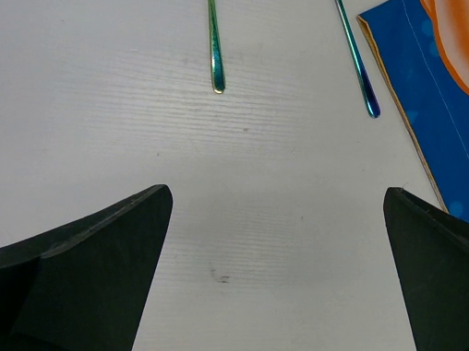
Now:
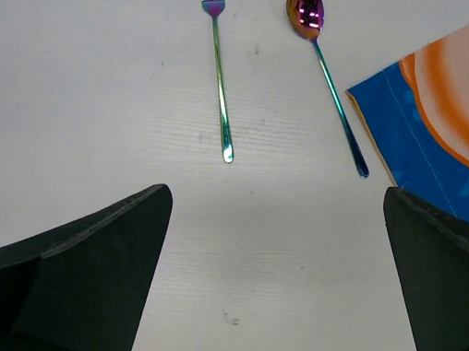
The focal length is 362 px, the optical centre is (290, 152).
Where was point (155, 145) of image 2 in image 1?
[129, 67]
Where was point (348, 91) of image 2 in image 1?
[360, 16]
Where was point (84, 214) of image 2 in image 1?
[39, 148]
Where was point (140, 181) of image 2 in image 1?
[111, 110]
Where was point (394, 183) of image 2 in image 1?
[408, 125]
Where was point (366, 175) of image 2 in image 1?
[376, 115]
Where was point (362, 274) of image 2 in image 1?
[369, 227]
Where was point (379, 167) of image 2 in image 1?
[392, 106]
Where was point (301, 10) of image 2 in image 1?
out of view
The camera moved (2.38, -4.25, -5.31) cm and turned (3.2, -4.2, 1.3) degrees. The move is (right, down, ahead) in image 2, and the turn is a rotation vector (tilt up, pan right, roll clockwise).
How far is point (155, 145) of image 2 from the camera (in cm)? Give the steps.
Same point in image 1: (129, 67)
Lens distortion: small
Without the rotation = (129, 67) rotated by (-3.2, 4.2, -1.3) degrees = (160, 93)
Disparity in y = 93 - 145 = -52 px
Pixels from centre = 93 - 152 = -59 px
Depth = (focal length * move down - pixels from centre * move ahead) / disparity = (362 * (-4.25) - (-59) * (-5.31)) / (-52) = (-1538.5 - 313.29) / (-52) = -1851.79 / (-52) = 35.6 cm
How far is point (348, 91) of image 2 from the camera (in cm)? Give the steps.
Same point in image 1: (360, 16)
Lens distortion: small
Without the rotation = (360, 16) rotated by (-3.2, 4.2, -1.3) degrees = (383, 35)
Disparity in y = 35 - 91 = -56 px
Pixels from centre = 35 - 152 = -117 px
Depth = (focal length * move down - pixels from centre * move ahead) / disparity = (362 * (-4.25) - (-117) * (-5.31)) / (-56) = (-1538.5 - 621.27) / (-56) = -2159.77 / (-56) = 38.6 cm
